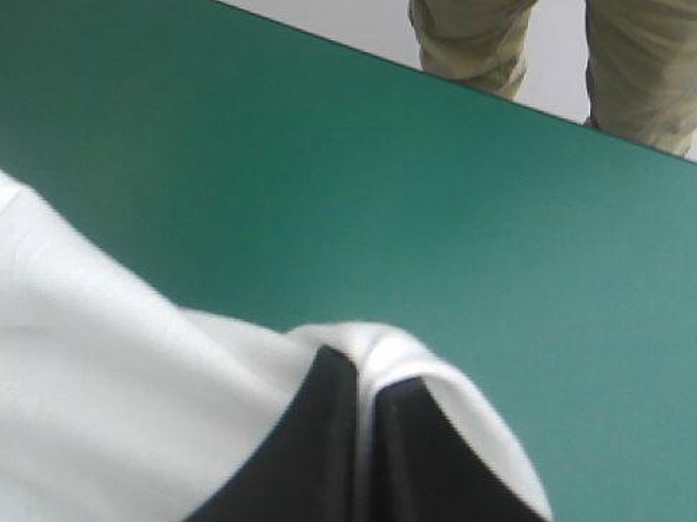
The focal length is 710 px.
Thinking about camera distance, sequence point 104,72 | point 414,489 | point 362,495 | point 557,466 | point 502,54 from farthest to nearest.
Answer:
point 502,54
point 104,72
point 557,466
point 362,495
point 414,489

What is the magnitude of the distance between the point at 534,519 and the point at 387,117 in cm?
41.3

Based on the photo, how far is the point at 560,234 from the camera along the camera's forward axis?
426 millimetres

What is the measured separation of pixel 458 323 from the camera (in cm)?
39.9

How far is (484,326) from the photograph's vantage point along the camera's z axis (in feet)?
1.307

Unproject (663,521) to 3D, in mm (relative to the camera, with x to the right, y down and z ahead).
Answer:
(150, 124, 352)

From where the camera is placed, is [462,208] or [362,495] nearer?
[362,495]

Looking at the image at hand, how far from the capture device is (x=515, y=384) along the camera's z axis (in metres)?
0.383

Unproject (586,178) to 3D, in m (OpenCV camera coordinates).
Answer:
(0.149, -0.052, 0.445)

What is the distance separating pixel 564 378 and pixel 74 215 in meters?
0.297

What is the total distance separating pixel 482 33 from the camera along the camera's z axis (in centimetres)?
76.8

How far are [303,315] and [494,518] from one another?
0.331 metres

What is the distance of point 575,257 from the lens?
419 mm

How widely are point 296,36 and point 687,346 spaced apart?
0.323m

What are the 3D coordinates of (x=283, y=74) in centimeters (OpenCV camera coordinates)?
(-4.5, -12.9, 48.6)

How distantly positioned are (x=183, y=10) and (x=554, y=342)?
0.348 m

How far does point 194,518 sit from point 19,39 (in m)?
0.512

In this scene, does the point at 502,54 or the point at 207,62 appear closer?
the point at 207,62

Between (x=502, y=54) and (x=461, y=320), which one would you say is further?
(x=502, y=54)

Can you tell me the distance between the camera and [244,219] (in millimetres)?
430

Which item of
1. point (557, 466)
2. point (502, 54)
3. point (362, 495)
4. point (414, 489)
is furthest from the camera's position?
point (502, 54)

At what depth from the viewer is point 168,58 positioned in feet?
1.615

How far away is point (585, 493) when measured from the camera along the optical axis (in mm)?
358
